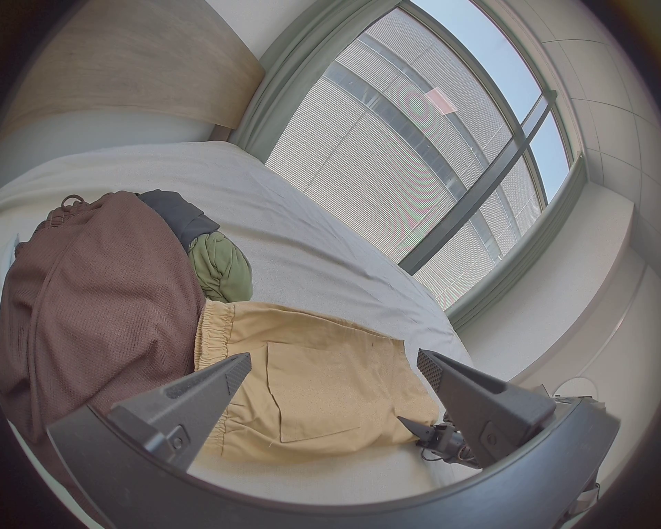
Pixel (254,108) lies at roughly 0.747 metres from the camera.
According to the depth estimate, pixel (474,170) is 1.095 metres from the camera.
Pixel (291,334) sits 0.235 metres from the camera.
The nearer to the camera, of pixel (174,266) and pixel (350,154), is pixel (174,266).
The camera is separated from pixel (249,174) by 0.664 metres.
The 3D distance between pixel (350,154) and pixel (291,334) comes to 1.160 metres.
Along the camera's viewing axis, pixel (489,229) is 1.258 metres out.
